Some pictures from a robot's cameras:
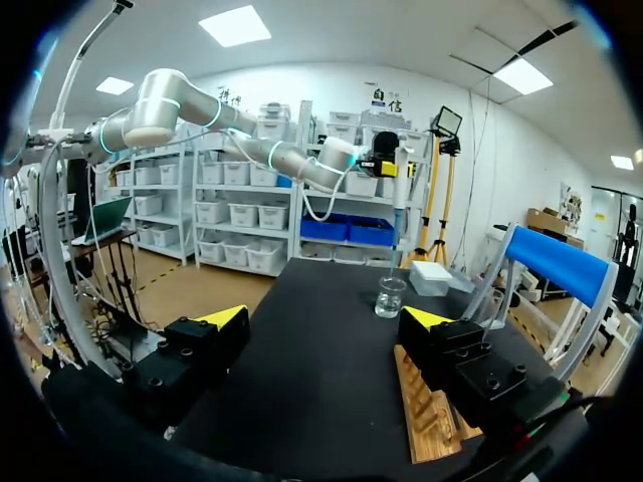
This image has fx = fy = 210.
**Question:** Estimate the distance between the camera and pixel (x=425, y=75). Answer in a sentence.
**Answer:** I'd estimate 6.2 ft.

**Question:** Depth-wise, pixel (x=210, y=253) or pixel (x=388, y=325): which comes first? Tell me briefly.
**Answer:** pixel (x=388, y=325)

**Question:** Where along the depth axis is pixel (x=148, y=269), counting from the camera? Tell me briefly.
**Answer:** 6.1 ft.

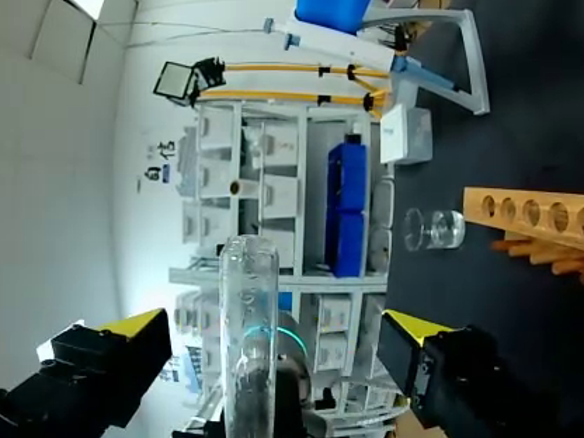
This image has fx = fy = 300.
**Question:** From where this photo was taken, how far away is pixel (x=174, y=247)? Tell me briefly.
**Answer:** About 7.9 ft.

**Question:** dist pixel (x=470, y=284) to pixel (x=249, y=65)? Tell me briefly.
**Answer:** Around 6.5 ft.

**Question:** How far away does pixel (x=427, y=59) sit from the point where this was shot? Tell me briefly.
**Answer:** Looks like 1.6 ft.

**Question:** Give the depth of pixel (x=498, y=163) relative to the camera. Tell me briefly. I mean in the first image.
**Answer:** Roughly 6.7 ft from the viewpoint.

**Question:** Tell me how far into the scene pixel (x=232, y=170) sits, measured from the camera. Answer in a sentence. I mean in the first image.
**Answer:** It's 6.2 ft away.

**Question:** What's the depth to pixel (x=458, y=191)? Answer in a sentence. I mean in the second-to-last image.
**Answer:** It's 7.2 ft away.

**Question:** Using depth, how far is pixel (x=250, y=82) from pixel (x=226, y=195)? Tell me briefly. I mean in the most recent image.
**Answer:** Estimated: 3.4 ft.

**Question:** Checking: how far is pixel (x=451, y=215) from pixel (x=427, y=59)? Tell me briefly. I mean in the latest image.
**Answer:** 1.0 ft

